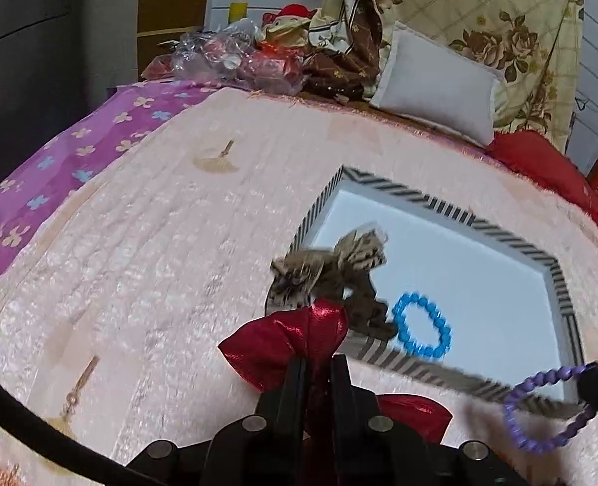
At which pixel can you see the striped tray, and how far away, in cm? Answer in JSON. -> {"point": [509, 245], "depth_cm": 34.1}
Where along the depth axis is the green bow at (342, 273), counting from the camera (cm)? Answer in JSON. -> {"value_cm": null}
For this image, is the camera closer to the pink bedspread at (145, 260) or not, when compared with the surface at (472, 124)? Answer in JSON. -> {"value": true}
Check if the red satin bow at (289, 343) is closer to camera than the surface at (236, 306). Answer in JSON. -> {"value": true}
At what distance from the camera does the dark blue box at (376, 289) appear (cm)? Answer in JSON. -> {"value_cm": null}
